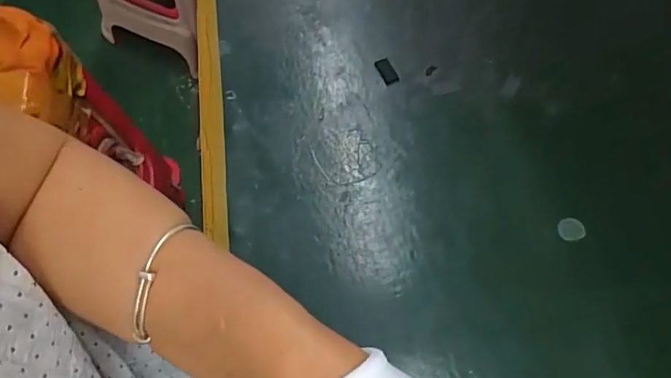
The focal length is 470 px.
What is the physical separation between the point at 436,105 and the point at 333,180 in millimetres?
97

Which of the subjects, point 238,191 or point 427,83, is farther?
point 427,83

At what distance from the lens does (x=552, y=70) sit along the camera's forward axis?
1.142 feet

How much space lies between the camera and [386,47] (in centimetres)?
36.4

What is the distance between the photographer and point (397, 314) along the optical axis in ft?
0.921

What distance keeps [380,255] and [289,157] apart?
0.091 metres

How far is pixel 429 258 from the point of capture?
28.5 cm

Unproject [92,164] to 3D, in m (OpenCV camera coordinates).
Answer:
(-0.147, -0.015, 0.282)

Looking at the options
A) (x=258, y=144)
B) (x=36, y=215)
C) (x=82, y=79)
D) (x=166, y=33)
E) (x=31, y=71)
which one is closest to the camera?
(x=36, y=215)

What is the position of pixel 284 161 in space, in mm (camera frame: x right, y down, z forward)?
(-35, -18, 314)

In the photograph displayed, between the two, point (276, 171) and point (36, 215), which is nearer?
point (36, 215)

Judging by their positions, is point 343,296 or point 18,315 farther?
point 343,296

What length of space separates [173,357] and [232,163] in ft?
0.425

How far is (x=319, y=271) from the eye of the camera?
0.929ft

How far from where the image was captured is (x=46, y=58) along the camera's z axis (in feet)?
1.779

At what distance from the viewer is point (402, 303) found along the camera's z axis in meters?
0.280

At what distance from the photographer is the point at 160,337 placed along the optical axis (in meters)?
0.233

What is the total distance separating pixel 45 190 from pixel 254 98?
0.148 meters

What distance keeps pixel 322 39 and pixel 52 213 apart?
0.225 m

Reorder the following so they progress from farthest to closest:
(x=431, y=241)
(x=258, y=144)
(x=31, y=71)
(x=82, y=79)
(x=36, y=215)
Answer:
(x=82, y=79)
(x=31, y=71)
(x=258, y=144)
(x=431, y=241)
(x=36, y=215)

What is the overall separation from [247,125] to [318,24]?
0.110 meters

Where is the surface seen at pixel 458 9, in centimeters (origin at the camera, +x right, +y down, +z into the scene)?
(10.0, -14.6, 37.8)

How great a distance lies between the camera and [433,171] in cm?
31.3
